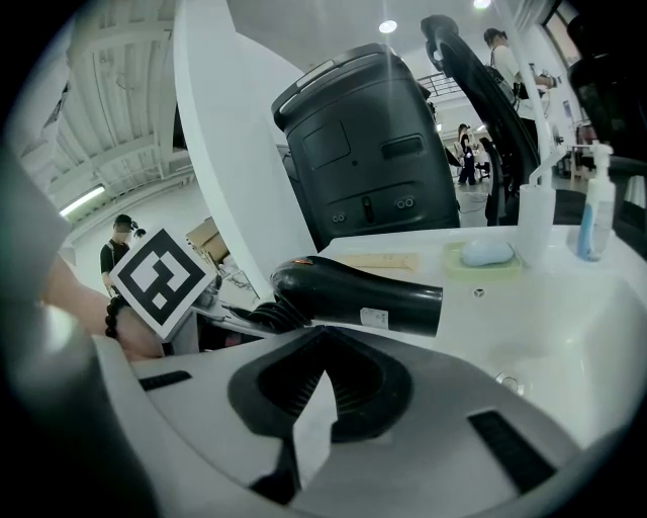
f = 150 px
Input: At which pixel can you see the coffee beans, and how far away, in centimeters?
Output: The camera can't see the coffee beans from here.
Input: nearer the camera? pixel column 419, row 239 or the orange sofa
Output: I can't see the orange sofa here.
